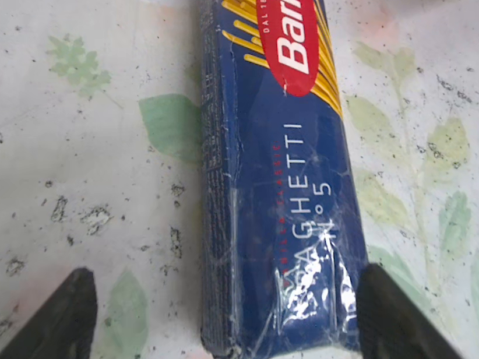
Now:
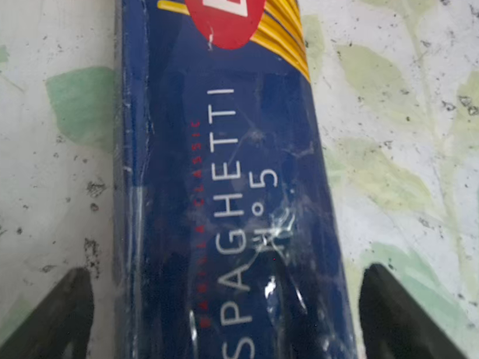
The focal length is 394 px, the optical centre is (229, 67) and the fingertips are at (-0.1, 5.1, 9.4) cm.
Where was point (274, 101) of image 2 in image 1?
[326, 136]
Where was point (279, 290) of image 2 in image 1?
[332, 265]
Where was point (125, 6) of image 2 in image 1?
[220, 55]
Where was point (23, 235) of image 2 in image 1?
[125, 221]
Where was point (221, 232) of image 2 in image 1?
[295, 223]
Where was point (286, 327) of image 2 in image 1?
[336, 290]
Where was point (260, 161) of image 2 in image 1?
[319, 177]
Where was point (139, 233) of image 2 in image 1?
[235, 221]
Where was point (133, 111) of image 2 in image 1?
[229, 133]
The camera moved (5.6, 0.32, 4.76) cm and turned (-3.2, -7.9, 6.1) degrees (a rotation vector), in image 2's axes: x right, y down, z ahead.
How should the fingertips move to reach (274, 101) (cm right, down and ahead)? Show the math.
In image 1: (326, 136)
Lens distortion: small
Corrected for the turn = (326, 136) rotated by (3.2, 7.9, -6.1) degrees = (391, 102)
Shift in x = 391 − 274 = 117 px
Pixels from centre = 391 − 229 = 162 px
Depth = (focal length × move right − pixels from centre × move ahead) ÷ shift = (394 × 5.6 − 162 × 4.76) ÷ 117 = (2206.4 − 771.12) ÷ 117 = 1435.28 ÷ 117 = 12.3 cm
Right of the camera = (x − centre x) × depth ÷ focal length = (274 − 229) × 12.3 ÷ 394 = 1.4 cm
Down from the camera = (y − centre y) × depth ÷ focal length = (101 − 67) × 12.3 ÷ 394 = 1.1 cm
Offset = (right, down, depth) − fingertips = (1.4, 1.1, 12.3) − (-0.1, 5.1, 9.4) = (1.5, -4.0, 2.9) cm
Would closing now pinch that exact spot? no
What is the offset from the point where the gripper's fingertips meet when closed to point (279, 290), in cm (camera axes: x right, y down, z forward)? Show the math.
In image 1: (332, 265)
Lens distortion: small
Corrected for the turn = (332, 265) rotated by (3.2, 7.9, -6.1) degrees = (409, 232)
Shift in x = 409 − 279 = 130 px
Pixels from centre = 409 − 229 = 180 px
Depth = (focal length × move right − pixels from centre × move ahead) ÷ shift = (394 × 5.6 − 180 × 4.76) ÷ 130 = (2206.4 − 856.8) ÷ 130 = 1349.6 ÷ 130 = 10.4 cm
Right of the camera ≈ 1.3 cm
Down from the camera ≈ 5.5 cm
Offset = (right, down, depth) − fingertips = (1.3, 5.5, 10.4) − (-0.1, 5.1, 9.4) = (1.4, 0.4, 1.0) cm
Would closing now pinch that exact spot? maybe
